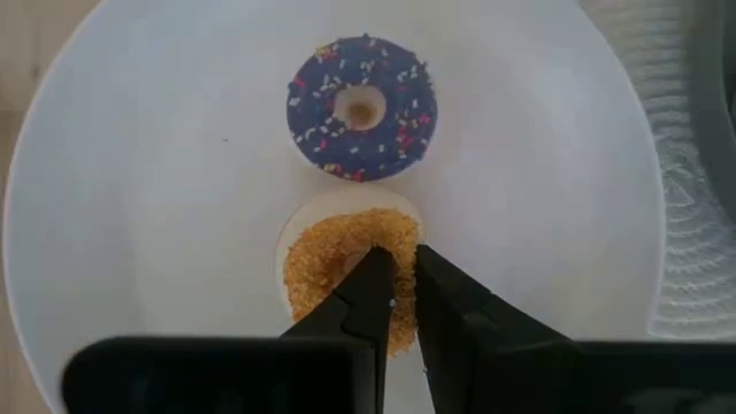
What distance separates the white plate at <139, 151> from the camera? (in millimetres) Roughly is fine.
=> 125
How far from the camera would you say the spot at <297, 346> is? (in millimetres) Roughly is fine.
=> 35
From where the camera is, is the spot at <367, 255> the more distant one compared to the spot at <165, 51>? Answer yes or no.
=> No
